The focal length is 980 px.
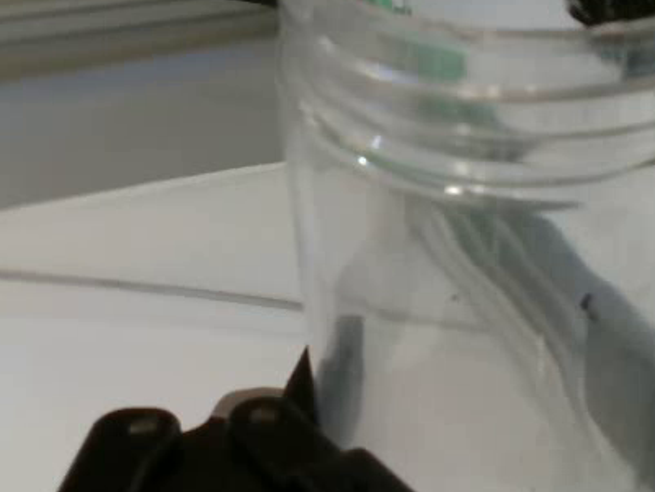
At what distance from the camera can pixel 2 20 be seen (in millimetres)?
1077

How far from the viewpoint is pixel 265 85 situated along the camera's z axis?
42.42 inches

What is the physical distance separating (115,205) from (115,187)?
3.5cm

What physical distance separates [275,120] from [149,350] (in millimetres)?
332

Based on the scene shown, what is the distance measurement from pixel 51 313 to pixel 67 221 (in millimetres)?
114

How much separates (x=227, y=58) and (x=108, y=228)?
1.014 ft

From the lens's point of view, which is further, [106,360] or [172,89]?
[172,89]

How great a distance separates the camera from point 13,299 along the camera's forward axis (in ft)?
2.726

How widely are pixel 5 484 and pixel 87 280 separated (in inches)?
7.81

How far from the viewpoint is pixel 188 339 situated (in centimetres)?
80.9

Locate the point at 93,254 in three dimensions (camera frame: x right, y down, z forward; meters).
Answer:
(-0.208, 0.007, 0.874)

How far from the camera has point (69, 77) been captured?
1.093 metres

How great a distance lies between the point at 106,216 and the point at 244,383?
234 mm

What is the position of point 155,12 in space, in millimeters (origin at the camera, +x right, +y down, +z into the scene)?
(-197, -269, 1117)

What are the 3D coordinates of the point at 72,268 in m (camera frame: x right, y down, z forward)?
(-0.223, 0.020, 0.860)

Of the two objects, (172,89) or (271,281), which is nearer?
(271,281)

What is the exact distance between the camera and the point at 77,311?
2.707 feet

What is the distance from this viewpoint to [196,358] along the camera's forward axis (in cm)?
79.4

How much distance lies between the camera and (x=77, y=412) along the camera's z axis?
0.755 m

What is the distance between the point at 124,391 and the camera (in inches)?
30.31
